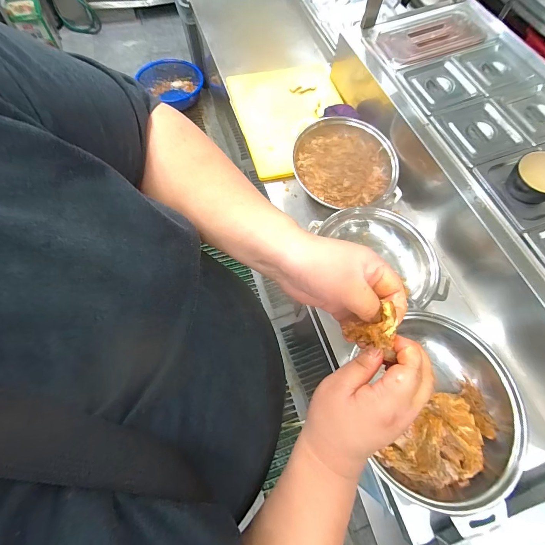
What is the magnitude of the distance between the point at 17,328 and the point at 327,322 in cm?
65.4

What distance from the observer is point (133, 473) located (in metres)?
0.171

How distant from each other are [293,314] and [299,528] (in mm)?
1216

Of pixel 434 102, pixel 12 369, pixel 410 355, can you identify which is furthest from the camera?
pixel 434 102

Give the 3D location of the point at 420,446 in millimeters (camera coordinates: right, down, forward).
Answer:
(265, 309, 523)

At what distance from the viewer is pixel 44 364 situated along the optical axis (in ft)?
0.488

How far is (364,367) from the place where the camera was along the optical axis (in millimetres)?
279

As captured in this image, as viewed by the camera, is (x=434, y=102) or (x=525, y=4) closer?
(x=434, y=102)

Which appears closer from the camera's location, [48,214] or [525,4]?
[48,214]

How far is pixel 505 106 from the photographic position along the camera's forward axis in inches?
28.49

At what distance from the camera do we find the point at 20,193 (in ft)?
0.489

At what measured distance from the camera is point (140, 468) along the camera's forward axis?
176 millimetres

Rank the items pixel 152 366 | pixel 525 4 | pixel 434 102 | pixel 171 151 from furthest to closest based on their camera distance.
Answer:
pixel 525 4 > pixel 434 102 > pixel 171 151 > pixel 152 366

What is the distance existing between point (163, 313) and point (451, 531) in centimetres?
63.9

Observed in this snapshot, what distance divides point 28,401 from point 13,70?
0.617 ft

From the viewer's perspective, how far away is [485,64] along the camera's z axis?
80.7 cm

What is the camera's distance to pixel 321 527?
257 millimetres

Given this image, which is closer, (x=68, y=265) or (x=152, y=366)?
(x=68, y=265)

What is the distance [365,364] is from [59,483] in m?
0.237

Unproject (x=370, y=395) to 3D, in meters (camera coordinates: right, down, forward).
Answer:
(0.087, 0.108, 0.258)

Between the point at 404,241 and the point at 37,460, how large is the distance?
74.8 cm

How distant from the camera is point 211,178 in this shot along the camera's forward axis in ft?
0.982

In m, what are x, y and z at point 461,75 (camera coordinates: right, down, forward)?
(0.520, -0.542, 0.771)
